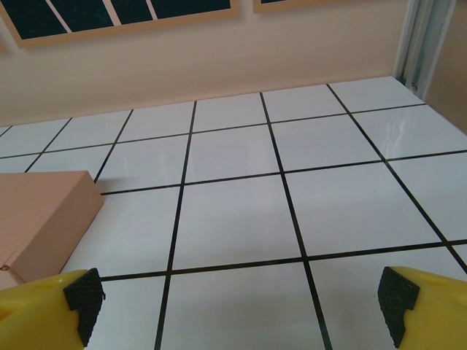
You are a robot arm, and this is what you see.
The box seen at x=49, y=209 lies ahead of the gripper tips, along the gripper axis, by 12 cm.
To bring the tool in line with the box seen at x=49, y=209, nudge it left.
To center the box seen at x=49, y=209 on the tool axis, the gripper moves 15 cm left and 5 cm down.
